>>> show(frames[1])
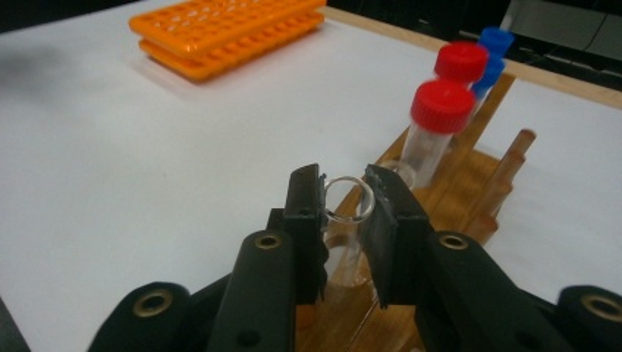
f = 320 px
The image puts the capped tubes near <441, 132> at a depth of 11 centimeters.
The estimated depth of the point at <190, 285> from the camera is 20 centimeters.
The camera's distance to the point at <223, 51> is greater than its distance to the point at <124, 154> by 9 centimeters.
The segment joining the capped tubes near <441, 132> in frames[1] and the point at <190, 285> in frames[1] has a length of 17 centimeters.
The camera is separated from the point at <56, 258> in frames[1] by 21 centimeters.
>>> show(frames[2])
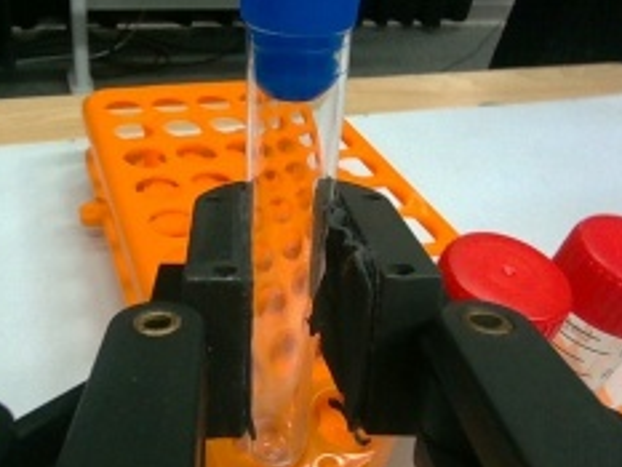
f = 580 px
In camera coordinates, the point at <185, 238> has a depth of 20 centimeters.
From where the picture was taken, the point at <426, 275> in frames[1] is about 7 centimeters away.
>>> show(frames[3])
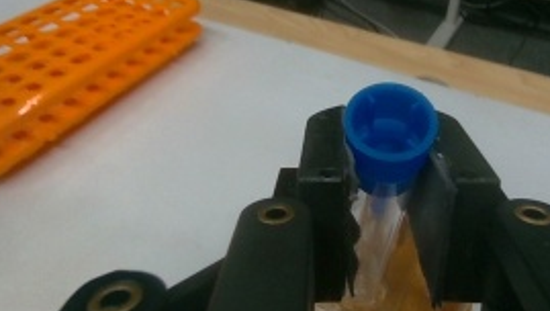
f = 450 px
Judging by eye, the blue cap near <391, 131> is 9 centimeters from the camera.
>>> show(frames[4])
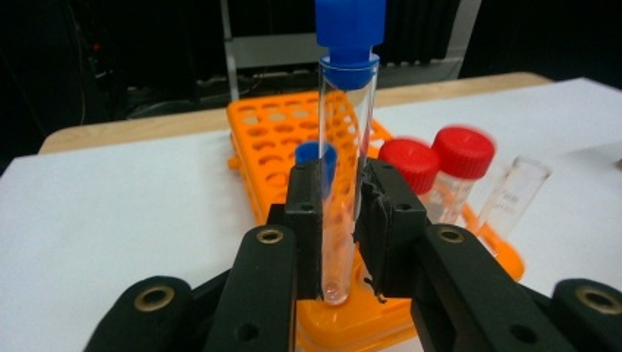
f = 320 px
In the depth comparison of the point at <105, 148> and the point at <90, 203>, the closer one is the point at <90, 203>.
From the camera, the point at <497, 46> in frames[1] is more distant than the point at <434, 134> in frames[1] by 5 centimeters.
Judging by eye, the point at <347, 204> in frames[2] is 9 centimeters from the camera.
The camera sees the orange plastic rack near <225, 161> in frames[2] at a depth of 25 centimeters.
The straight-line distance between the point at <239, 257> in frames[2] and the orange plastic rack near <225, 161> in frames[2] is 17 centimeters.
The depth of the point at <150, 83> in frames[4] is 167 centimeters.
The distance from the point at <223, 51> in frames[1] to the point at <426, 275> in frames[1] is 37 centimeters.
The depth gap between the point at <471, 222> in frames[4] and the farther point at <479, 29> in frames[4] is 115 centimeters.
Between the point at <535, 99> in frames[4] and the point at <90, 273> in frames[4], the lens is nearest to the point at <90, 273> in frames[4].
